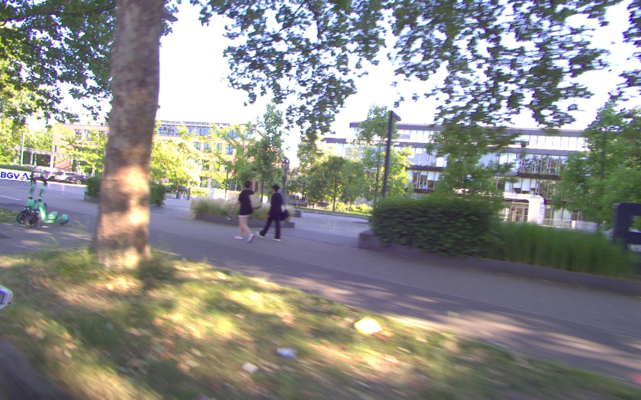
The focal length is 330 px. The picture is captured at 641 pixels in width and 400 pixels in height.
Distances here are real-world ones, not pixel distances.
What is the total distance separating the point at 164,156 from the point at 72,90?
95.2 ft

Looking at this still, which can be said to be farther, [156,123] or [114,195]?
[156,123]

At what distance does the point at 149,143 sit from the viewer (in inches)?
172

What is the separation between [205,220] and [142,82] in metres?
9.47

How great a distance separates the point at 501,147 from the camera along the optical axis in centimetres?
856

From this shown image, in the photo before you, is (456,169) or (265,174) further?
(265,174)

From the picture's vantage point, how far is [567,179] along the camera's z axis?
728 inches

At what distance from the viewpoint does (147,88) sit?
425 centimetres

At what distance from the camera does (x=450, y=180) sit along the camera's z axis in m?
16.3

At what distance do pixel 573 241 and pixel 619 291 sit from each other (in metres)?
1.20

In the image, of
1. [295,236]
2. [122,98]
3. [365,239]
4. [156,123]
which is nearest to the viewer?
[122,98]

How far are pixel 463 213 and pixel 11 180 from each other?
34231 millimetres

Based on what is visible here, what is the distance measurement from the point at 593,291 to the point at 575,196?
15.5 m

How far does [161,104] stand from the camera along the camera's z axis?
446 centimetres

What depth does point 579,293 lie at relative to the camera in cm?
646

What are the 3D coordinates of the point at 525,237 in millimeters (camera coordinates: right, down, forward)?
(4812, 653, 7793)

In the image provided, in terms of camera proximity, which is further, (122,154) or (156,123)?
(156,123)

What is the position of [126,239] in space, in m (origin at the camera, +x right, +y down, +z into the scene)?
(-2.50, 0.37, 4.19)

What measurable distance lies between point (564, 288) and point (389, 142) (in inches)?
277

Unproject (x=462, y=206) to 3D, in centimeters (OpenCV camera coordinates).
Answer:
(357, -6, 838)

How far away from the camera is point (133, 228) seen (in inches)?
167

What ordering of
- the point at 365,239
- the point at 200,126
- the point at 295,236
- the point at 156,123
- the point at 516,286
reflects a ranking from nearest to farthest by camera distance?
the point at 156,123, the point at 516,286, the point at 365,239, the point at 295,236, the point at 200,126

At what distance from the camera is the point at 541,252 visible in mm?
7525
